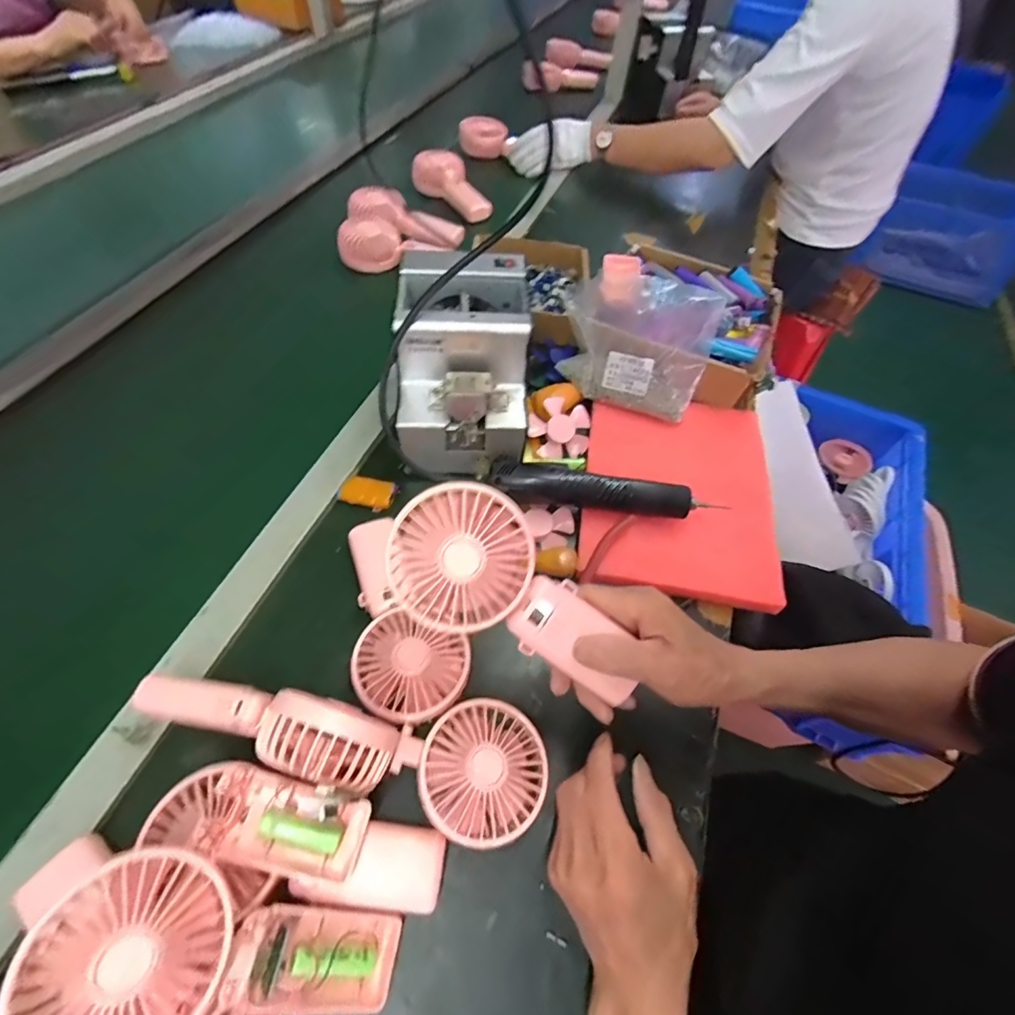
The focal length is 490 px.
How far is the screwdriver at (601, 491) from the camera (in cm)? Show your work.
Edges: (488, 477), (713, 506)
Real size across the line of sight ≈ 22.6 cm
Size in pixels = √((713 − 488)² + (506 − 477)²) = 227 px
Distance from the camera = focal length × real size ÷ size in pixels = 490 × 22.6 ÷ 227 = 48.8 cm
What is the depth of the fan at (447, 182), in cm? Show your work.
Edges: (413, 159), (493, 208)
Real size across the line of sight ≈ 16.3 cm
Size in pixels = √((493 − 413)² + (208 − 159)²) = 94 px
Distance from the camera = focal length × real size ÷ size in pixels = 490 × 16.3 ÷ 94 = 85.0 cm
